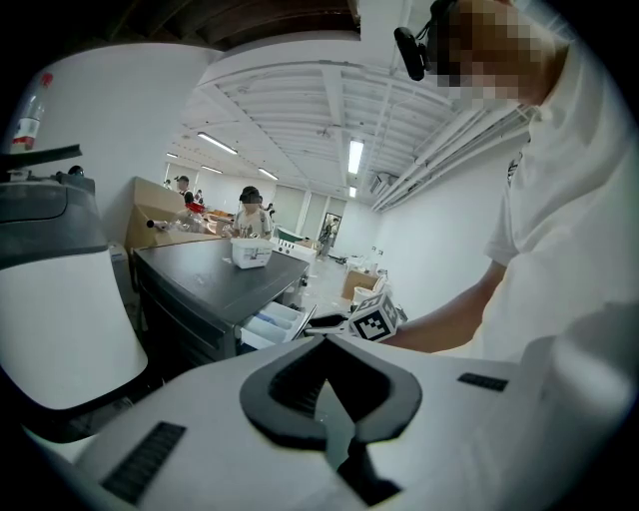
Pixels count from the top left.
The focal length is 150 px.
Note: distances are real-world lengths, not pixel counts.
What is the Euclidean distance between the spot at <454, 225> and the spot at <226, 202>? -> 5.839m.
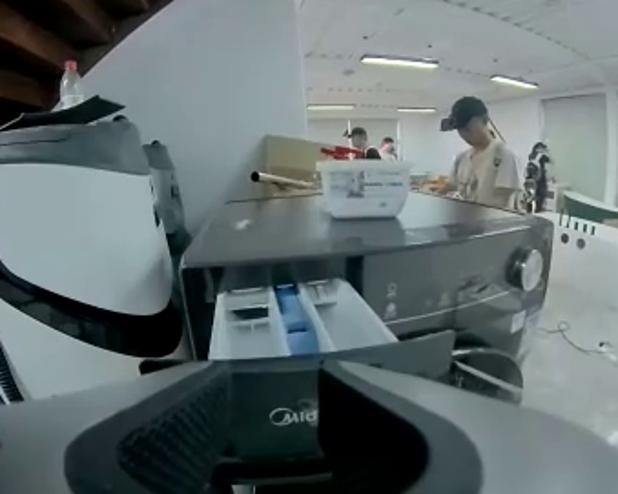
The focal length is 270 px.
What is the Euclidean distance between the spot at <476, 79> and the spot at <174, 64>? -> 5.415m.
